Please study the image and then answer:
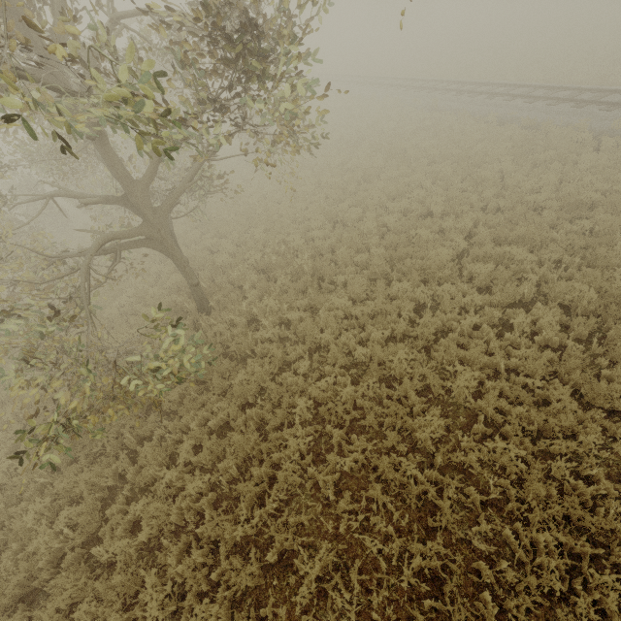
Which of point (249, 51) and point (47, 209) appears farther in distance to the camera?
point (47, 209)

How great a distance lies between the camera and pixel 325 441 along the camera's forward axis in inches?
259

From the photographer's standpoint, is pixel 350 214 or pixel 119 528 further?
pixel 350 214

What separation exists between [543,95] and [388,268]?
1474 centimetres

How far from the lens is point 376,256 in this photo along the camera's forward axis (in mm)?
10258

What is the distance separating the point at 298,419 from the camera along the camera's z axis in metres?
7.01

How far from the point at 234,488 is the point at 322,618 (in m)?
2.41

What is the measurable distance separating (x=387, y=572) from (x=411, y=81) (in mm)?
30377

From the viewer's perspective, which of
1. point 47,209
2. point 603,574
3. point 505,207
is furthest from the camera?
point 47,209

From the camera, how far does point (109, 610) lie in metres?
5.00

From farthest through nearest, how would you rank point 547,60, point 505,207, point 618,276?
point 547,60 > point 505,207 > point 618,276

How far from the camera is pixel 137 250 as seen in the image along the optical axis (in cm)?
1413

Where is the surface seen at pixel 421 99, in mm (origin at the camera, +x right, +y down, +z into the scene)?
(7553, -14348, 21109)

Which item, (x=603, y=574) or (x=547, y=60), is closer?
(x=603, y=574)

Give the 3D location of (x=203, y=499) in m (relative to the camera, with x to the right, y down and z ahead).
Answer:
(-2.04, 3.60, 5.92)

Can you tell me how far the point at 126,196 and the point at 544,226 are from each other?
11860 millimetres

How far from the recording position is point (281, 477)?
5852 millimetres

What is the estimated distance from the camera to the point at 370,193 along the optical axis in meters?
13.5

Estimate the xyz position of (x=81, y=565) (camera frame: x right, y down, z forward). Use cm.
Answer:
(-418, 464, 566)

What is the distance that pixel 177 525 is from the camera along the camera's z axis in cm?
604

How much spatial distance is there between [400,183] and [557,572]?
479 inches

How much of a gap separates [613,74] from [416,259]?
19.6 meters

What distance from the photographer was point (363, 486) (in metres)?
5.84
